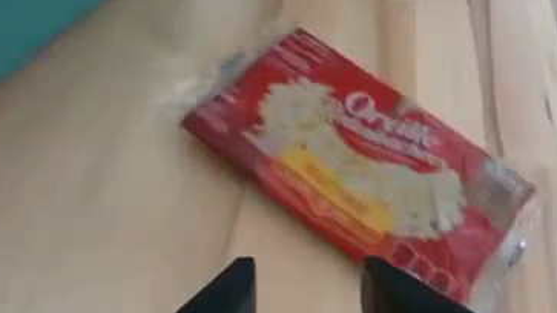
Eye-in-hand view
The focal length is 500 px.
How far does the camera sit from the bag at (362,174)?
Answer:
24.3 cm
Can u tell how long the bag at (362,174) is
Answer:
18.2 cm
